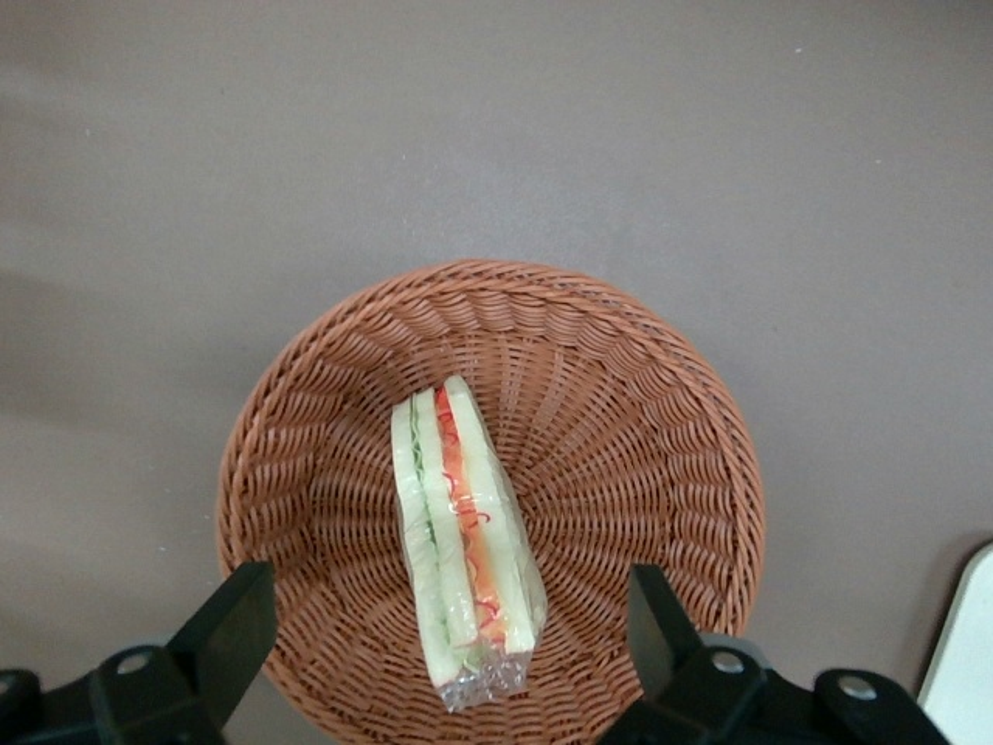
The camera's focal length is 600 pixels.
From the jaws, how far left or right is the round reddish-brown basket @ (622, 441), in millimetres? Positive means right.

85

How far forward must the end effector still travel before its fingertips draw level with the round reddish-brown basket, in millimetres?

192

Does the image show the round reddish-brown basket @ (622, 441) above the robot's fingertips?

yes

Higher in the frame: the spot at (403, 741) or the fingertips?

the fingertips

